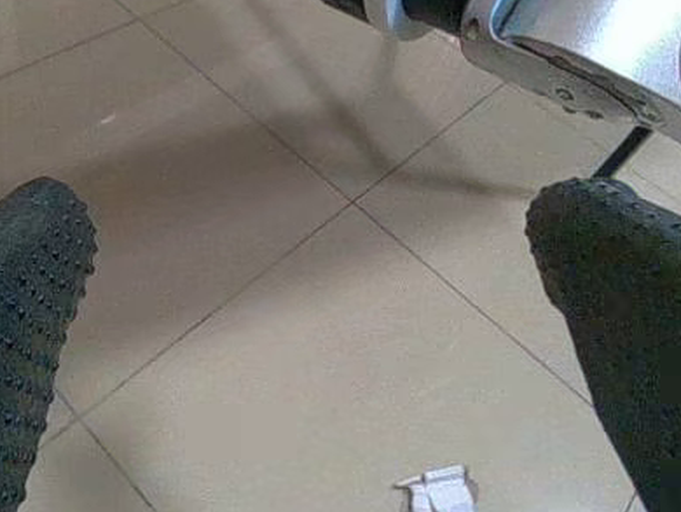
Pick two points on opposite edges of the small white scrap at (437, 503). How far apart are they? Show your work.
True size ~ 7.3 cm
Edge pixels: (411, 510), (472, 495)
Size in pixels = sqrt((472 - 411)**2 + (510 - 495)**2) = 63 px
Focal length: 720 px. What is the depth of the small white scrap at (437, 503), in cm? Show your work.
Depth = focal length * true size / size in pixels = 720 * 7.3 / 63 = 83.4 cm
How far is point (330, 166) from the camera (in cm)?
105.1
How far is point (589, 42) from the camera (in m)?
0.183
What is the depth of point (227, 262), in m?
0.924
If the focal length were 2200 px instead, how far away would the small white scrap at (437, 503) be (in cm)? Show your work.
Depth = focal length * true size / size in pixels = 2200 * 7.3 / 63 = 254.9 cm
